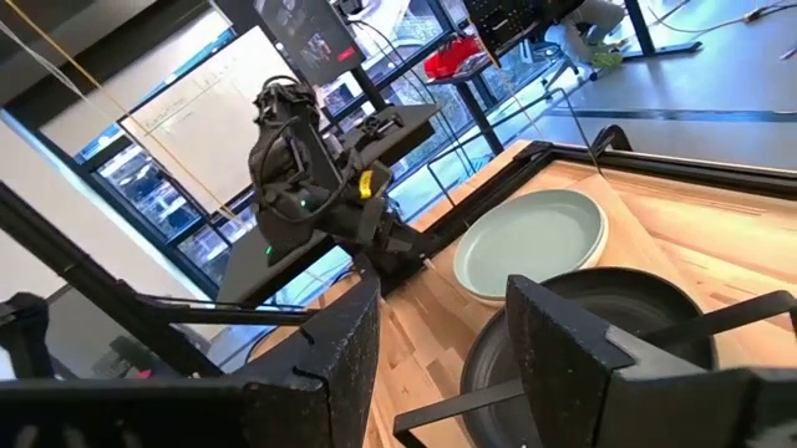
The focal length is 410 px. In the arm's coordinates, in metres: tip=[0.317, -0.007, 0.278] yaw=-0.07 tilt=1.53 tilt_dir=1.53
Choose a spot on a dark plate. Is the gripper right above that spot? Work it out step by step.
Dark plate: pixel (633, 299)
Going straight down, the gripper lands: below the picture
Error right in the picture: about 0.073 m
Error up in the picture: about 0.198 m
Picture right, in the arm's axes = (cos(yaw), sin(yaw)) = (cos(-0.07), sin(-0.07)) = (0.998, -0.070)
Picture up, in the arm's axes = (-sin(yaw), cos(yaw)) = (0.070, 0.998)
Move = error right * picture right + error up * picture up = 0.073 * (0.998, -0.070) + 0.198 * (0.070, 0.998) = (0.087, 0.192) m
New position = tip + move = (0.317, -0.007) + (0.087, 0.192) = (0.404, 0.185) m
Distance to move = sqrt(0.087^2 + 0.192^2) = 0.211 m
Lined up (within 0.02 m)? 0.211 >= 0.02, so no
